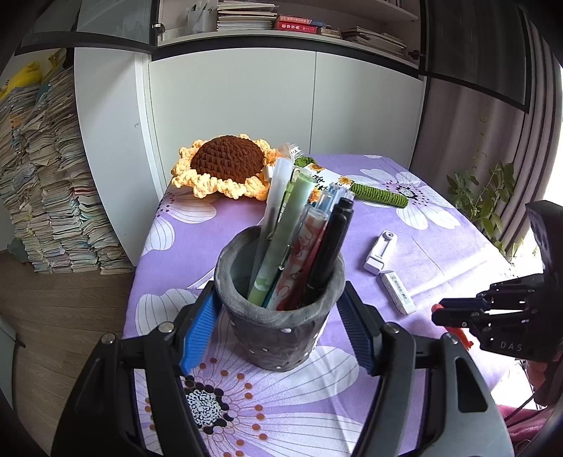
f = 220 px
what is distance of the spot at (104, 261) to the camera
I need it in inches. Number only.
30.1

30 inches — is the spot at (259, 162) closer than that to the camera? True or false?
True

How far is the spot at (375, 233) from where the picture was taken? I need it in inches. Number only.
11.4

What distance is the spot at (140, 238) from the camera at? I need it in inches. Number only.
27.1

